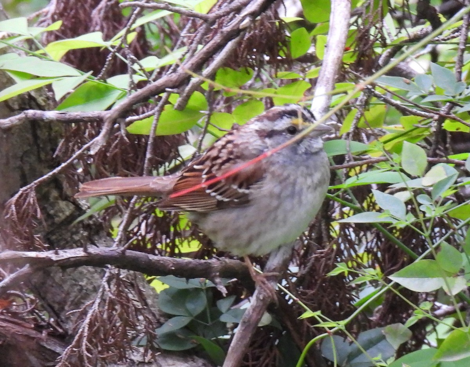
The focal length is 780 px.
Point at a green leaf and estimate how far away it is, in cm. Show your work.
Location: (373, 179)
Edges: (331, 187), (420, 179)
Size in the image = √((420 - 331)² + (187 - 179)²) = 89 px
True size ≈ 4.9 cm
Depth = focal length · true size / size in the image = 780 · 4.9 / 89 = 42.9 cm
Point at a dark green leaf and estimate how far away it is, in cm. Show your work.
Location: (91, 98)
Edges: (57, 106), (123, 92)
Size in the image = √((123 - 57)² + (106 - 92)²) = 67 px
True size ≈ 4.2 cm
Depth = focal length · true size / size in the image = 780 · 4.2 / 67 = 48.9 cm
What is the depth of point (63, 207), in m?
0.516
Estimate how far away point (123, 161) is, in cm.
51.0
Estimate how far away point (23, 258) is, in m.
0.372
